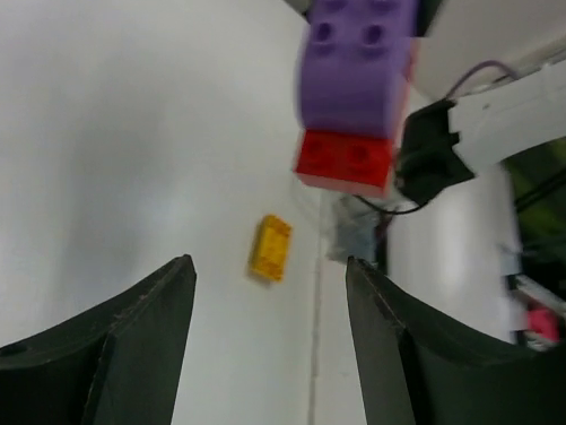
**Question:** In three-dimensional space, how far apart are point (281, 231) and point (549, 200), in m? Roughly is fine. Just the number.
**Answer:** 3.70

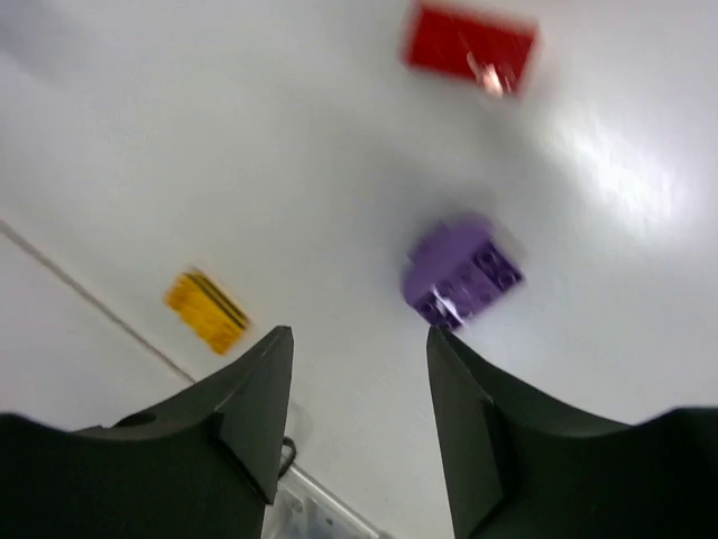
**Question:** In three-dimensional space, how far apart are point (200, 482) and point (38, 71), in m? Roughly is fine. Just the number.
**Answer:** 0.37

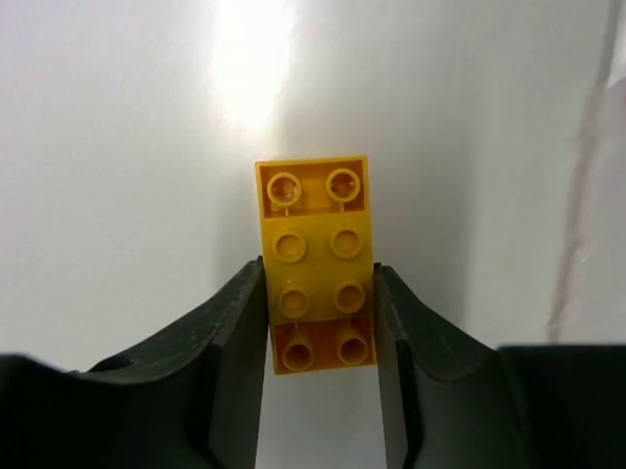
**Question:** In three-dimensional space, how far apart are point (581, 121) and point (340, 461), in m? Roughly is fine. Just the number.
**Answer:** 0.15

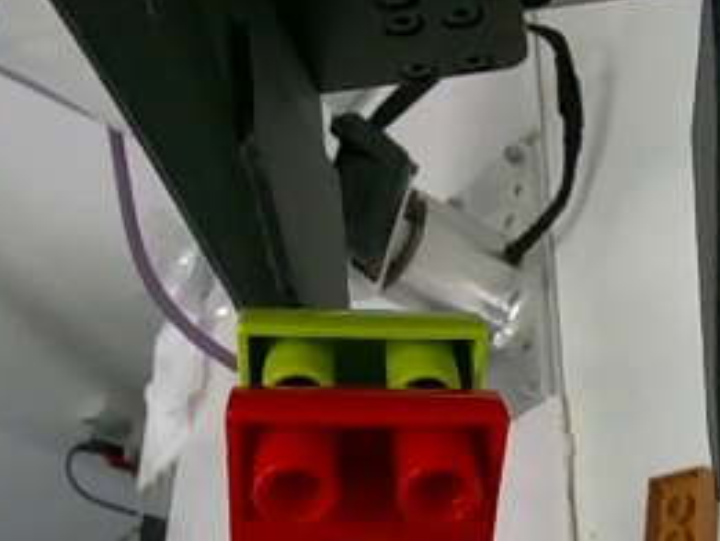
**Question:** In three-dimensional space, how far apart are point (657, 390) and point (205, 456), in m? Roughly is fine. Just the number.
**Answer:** 0.54

